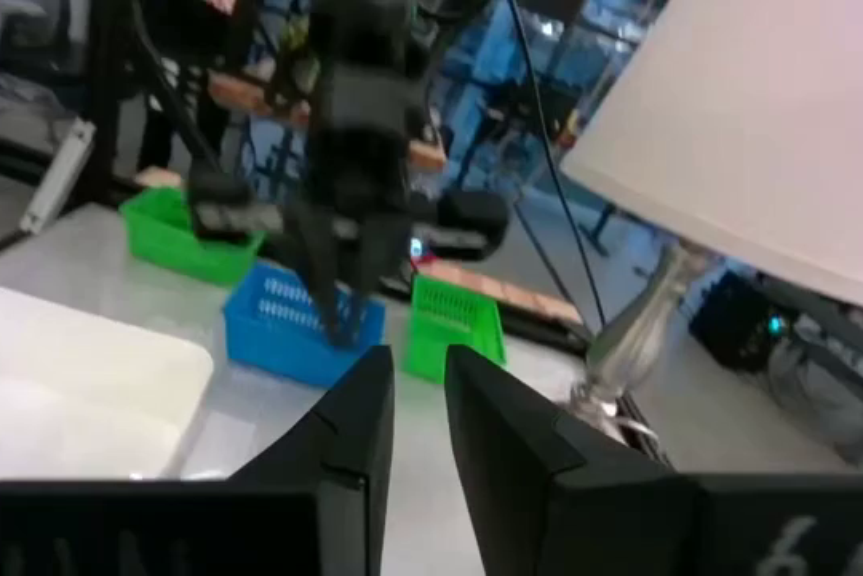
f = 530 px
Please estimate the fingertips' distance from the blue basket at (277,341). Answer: Approximately 39.9 centimeters.
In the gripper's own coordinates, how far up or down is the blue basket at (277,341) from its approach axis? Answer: Down: 16.3 centimeters.
